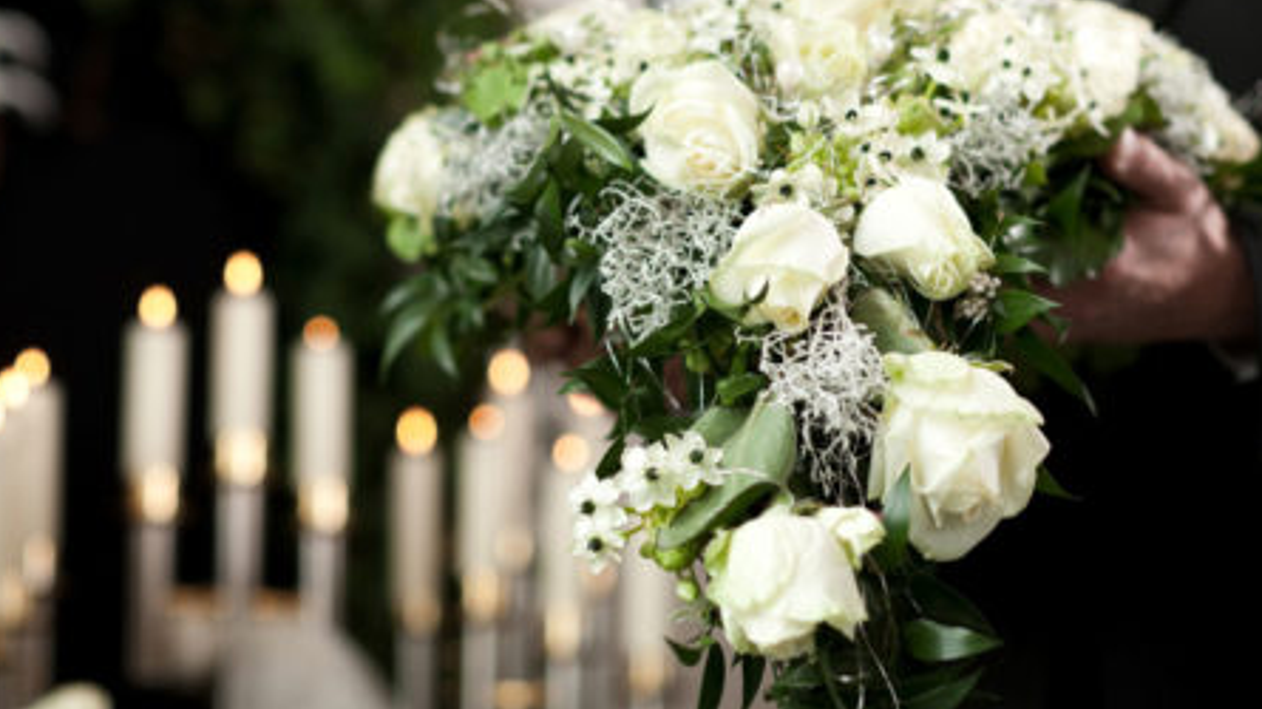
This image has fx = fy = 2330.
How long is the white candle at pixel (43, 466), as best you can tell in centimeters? 21
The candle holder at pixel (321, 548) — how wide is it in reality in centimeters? 5
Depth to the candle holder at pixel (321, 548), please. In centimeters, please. 234
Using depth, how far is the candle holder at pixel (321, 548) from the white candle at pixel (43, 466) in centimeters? 35
